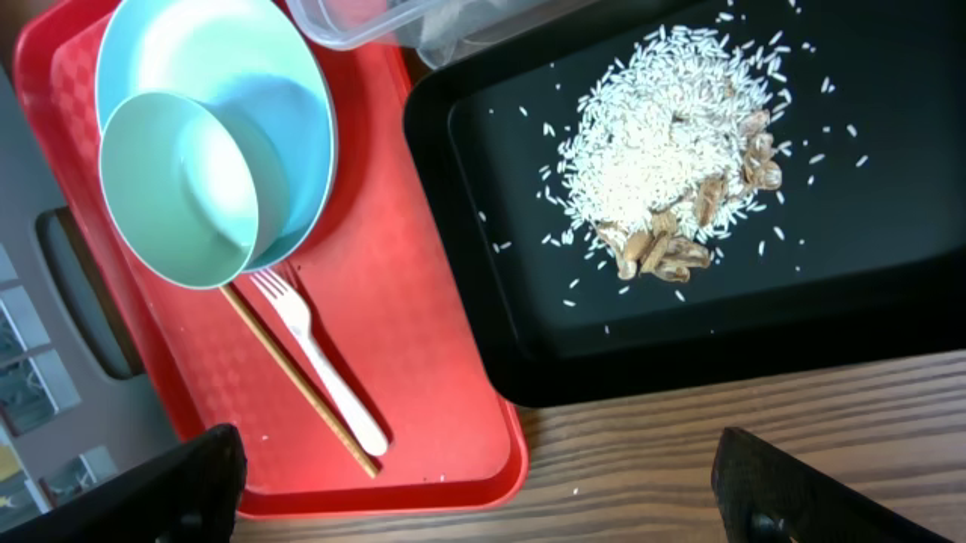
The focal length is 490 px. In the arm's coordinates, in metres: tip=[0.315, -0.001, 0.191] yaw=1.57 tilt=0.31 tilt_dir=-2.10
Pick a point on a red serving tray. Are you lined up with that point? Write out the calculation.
Red serving tray: pixel (370, 258)
Spot straight below the gripper: (574, 241)
Gap right in the image ≈ -0.132 m
Gap up in the image ≈ -0.021 m
Image right, in the arm's axes = (cos(yaw), sin(yaw)) = (cos(1.57), sin(1.57)) = (0.001, 1.000)
Image up, in the arm's axes = (-sin(yaw), cos(yaw)) = (-1.000, 0.001)
Move = gap right × image right + gap up × image up = -0.132 × (0.001, 1.000) + (-0.021) × (-1.000, 0.001) = (0.021, -0.132) m
New position = tip + move = (0.315, -0.001) + (0.021, -0.132) = (0.336, -0.133) m
Distance to move = √(0.021² + (-0.132)²) = 0.134 m
Lined up (within 0.02 m)? 0.134 ≥ 0.02, so no
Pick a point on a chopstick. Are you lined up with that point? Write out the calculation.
Chopstick: pixel (279, 356)
Spot straight below the gripper: (574, 241)
Gap right in the image ≈ -0.209 m
Gap up in the image ≈ -0.101 m
Image right, in the arm's axes = (cos(yaw), sin(yaw)) = (cos(1.57), sin(1.57)) = (0.001, 1.000)
Image up, in the arm's axes = (-sin(yaw), cos(yaw)) = (-1.000, 0.001)
Move = gap right × image right + gap up × image up = -0.209 × (0.001, 1.000) + (-0.101) × (-1.000, 0.001) = (0.101, -0.209) m
New position = tip + move = (0.315, -0.001) + (0.101, -0.209) = (0.416, -0.210) m
Distance to move = √(0.101² + (-0.209)²) = 0.232 m
Lined up (within 0.02 m)? 0.232 ≥ 0.02, so no
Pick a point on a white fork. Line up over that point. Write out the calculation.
White fork: pixel (293, 309)
Spot straight below the gripper: (574, 241)
Gap right in the image ≈ -0.191 m
Gap up in the image ≈ -0.062 m
Image right, in the arm's axes = (cos(yaw), sin(yaw)) = (cos(1.57), sin(1.57)) = (0.001, 1.000)
Image up, in the arm's axes = (-sin(yaw), cos(yaw)) = (-1.000, 0.001)
Move = gap right × image right + gap up × image up = -0.191 × (0.001, 1.000) + (-0.062) × (-1.000, 0.001) = (0.062, -0.191) m
New position = tip + move = (0.315, -0.001) + (0.062, -0.191) = (0.377, -0.192) m
Distance to move = √(0.062² + (-0.191)²) = 0.201 m
Lined up before moving (within 0.02 m)? 0.201 ≥ 0.02, so no
